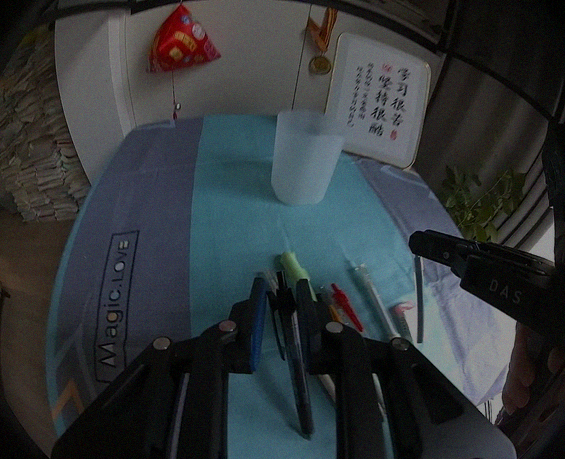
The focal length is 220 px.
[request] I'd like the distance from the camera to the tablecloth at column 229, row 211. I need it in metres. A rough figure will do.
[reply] 0.24 meters
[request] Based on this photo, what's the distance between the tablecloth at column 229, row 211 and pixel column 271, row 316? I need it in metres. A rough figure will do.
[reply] 0.12 meters
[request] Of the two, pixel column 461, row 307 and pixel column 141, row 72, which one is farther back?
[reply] pixel column 141, row 72
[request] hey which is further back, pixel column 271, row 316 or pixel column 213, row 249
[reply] pixel column 213, row 249
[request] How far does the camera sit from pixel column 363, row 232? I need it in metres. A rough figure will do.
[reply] 0.25 meters
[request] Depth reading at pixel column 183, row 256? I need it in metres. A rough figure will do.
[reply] 0.19 meters
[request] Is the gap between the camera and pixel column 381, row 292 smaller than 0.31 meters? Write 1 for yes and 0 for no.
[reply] 1
